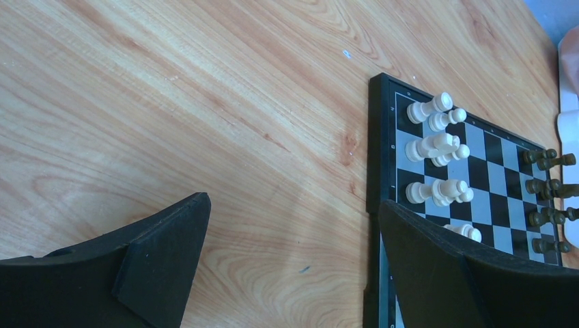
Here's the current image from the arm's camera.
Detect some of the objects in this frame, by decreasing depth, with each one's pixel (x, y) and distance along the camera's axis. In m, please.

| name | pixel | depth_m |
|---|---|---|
| dark brown chess piece | [544, 165] | 0.336 |
| dark brown chess piece | [529, 156] | 0.324 |
| dark brown chess piece | [546, 215] | 0.319 |
| dark brown chess piece | [533, 186] | 0.318 |
| dark brown chess piece | [539, 245] | 0.302 |
| black and white chessboard | [501, 206] | 0.286 |
| white chess piece | [438, 121] | 0.244 |
| white chess piece | [418, 113] | 0.236 |
| white chess piece | [463, 152] | 0.224 |
| white chess piece | [431, 146] | 0.211 |
| white chess piece | [443, 193] | 0.205 |

